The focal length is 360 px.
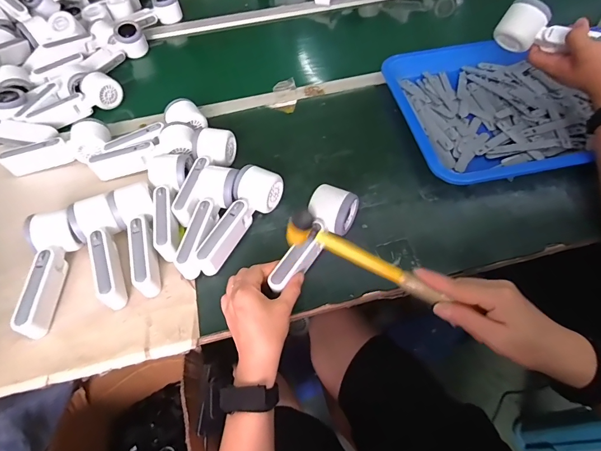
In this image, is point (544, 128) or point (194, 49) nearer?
point (544, 128)

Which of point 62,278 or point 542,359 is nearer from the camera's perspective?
point 542,359

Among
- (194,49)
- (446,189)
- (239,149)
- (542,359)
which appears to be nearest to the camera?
(542,359)

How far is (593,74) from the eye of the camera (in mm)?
477

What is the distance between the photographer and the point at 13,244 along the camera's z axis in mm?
524

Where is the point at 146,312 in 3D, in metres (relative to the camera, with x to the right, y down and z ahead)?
(-0.192, 0.109, 0.451)

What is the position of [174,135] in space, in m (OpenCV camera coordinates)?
(-0.203, -0.145, 0.582)

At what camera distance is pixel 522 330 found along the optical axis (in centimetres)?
31.7

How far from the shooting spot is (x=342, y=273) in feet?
1.48

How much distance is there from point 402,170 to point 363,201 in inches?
3.21

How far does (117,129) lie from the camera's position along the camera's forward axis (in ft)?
2.13

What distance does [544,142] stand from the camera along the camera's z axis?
0.55 m

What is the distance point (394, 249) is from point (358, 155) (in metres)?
0.18

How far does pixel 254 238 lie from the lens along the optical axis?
20.07 inches

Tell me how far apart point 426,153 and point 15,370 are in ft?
1.97

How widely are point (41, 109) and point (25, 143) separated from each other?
0.07 meters

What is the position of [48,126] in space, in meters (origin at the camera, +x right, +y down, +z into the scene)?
(-0.451, -0.177, 0.647)

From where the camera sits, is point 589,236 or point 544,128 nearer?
point 589,236

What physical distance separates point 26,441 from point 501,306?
2.283 feet

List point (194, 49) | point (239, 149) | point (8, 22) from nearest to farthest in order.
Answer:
point (239, 149) < point (8, 22) < point (194, 49)

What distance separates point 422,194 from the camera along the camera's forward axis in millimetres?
538

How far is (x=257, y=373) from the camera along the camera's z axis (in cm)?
36.6

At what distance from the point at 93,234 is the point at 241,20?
0.69 meters
